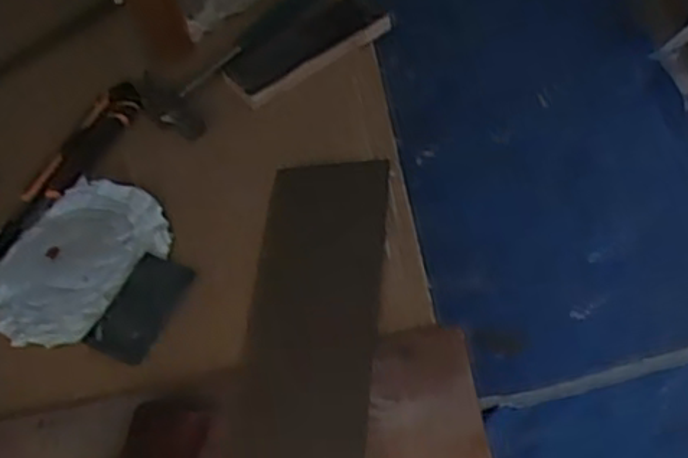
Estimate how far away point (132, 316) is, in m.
0.744
